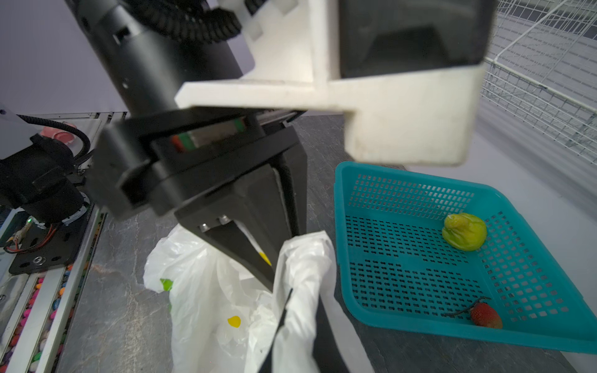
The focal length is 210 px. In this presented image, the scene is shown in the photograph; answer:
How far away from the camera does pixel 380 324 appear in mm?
238

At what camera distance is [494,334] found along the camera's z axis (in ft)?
0.81

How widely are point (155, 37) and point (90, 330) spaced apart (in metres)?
0.39

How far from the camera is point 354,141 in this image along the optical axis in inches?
2.21

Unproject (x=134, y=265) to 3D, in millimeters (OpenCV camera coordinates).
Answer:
(-270, 130, 338)

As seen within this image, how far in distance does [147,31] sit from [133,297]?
0.37 meters

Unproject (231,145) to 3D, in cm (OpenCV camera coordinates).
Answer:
(-2.5, -1.2, 7.5)

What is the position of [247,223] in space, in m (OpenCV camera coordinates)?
(-0.023, 0.018, 0.091)

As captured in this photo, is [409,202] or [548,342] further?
[409,202]

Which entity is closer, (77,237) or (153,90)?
(153,90)

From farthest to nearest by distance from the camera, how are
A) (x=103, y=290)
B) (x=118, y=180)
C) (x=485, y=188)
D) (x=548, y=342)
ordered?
(x=485, y=188) > (x=103, y=290) > (x=548, y=342) > (x=118, y=180)

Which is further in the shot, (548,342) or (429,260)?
(429,260)

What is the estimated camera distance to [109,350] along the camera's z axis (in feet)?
0.88

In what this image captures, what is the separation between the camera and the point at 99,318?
0.947 ft

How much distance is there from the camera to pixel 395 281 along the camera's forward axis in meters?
0.38

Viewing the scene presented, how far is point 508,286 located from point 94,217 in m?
0.75

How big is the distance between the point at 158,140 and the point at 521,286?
0.54 meters

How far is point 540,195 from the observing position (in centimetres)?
37.7

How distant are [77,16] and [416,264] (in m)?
0.50

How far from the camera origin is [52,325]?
0.28 m

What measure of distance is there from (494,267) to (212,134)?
1.776ft

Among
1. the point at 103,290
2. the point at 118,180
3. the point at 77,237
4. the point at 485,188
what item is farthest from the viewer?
the point at 485,188

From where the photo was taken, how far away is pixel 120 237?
1.190ft
